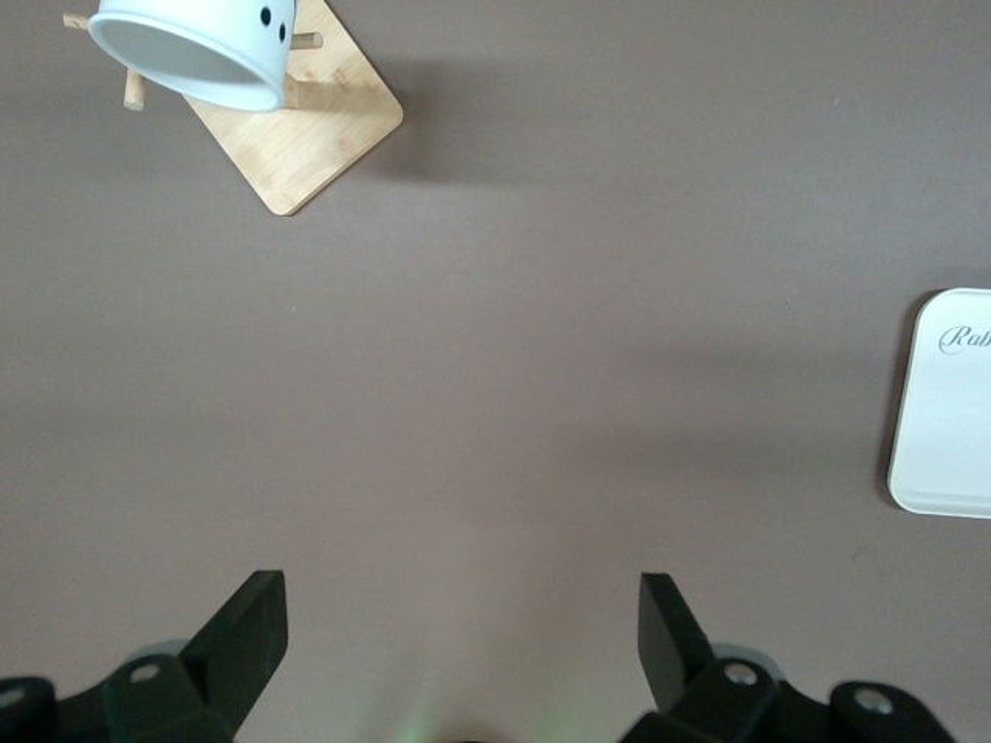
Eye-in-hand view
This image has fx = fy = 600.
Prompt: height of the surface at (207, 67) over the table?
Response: roughly 23.4 centimetres

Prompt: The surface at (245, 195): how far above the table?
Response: roughly 0.0 centimetres

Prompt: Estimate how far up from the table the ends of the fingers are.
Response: roughly 44.0 centimetres

